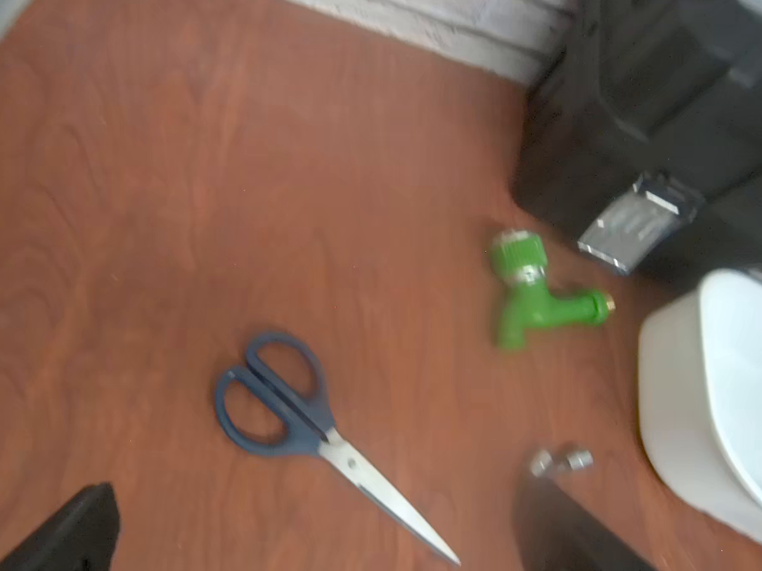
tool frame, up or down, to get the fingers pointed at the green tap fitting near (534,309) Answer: Down.
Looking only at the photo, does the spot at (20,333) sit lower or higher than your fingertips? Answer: Higher.
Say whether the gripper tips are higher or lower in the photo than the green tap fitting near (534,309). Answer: Lower.
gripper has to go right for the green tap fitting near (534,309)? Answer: Yes.
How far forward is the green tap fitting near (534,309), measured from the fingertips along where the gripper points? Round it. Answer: About 8 in.
